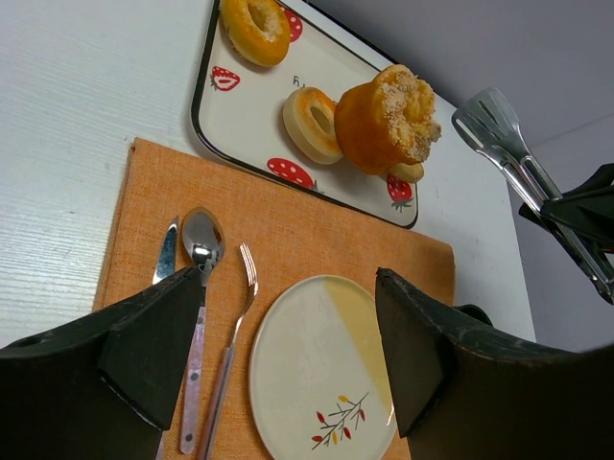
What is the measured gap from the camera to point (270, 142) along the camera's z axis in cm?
44.2

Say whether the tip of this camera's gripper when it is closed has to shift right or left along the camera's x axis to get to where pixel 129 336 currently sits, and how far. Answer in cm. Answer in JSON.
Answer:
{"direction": "left", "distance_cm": 3.5}

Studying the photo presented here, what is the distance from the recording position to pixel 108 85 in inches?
13.64

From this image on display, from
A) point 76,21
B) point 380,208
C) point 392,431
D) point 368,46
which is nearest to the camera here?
point 76,21

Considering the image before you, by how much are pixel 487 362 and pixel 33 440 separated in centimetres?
7.5

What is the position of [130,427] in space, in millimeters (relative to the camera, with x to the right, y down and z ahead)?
(-40, 46, 89)

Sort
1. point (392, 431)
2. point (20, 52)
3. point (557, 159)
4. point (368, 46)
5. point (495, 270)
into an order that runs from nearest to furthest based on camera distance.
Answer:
point (20, 52), point (392, 431), point (368, 46), point (495, 270), point (557, 159)

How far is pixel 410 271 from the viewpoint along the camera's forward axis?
514mm

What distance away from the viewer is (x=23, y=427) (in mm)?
59

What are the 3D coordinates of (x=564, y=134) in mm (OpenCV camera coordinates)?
(577, -216, 812)

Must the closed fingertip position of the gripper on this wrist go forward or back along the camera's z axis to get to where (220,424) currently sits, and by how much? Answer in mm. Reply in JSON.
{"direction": "forward", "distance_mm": 170}

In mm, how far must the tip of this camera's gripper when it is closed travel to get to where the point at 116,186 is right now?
242

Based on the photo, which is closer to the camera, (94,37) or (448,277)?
(94,37)

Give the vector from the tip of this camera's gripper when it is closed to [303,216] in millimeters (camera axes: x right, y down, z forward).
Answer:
(10, -37, 281)

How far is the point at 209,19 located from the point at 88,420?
46.9 cm

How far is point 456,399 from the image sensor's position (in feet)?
0.233

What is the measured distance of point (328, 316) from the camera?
415 millimetres

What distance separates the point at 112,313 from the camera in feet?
0.310

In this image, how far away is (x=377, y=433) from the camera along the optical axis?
0.411 m

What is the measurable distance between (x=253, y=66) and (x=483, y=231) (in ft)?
1.672

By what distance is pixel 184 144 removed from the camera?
0.377 m

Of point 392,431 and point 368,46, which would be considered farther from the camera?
point 368,46

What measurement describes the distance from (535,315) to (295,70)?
2.273ft

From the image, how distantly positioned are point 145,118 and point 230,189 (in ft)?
0.344

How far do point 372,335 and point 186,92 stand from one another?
1.127 ft

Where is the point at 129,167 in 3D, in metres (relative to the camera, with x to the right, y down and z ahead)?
(-0.147, -0.058, 0.325)

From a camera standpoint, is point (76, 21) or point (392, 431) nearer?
point (76, 21)
